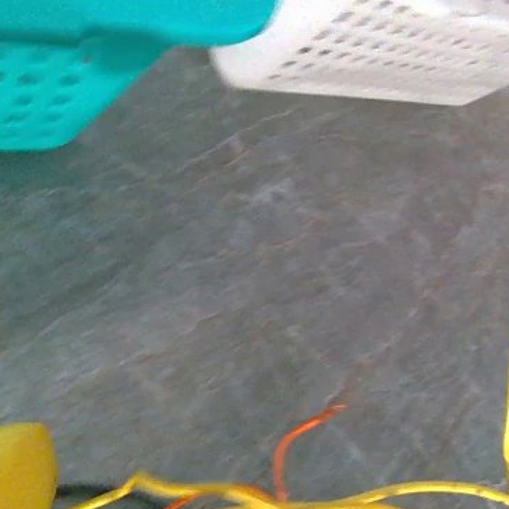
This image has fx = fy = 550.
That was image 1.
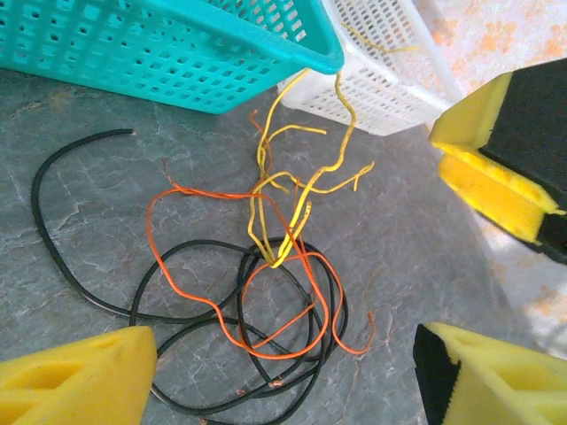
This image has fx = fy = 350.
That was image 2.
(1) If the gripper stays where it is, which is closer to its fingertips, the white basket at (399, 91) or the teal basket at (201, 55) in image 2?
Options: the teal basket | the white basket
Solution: the teal basket
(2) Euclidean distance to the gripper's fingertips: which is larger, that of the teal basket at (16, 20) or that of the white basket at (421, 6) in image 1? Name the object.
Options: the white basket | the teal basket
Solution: the white basket
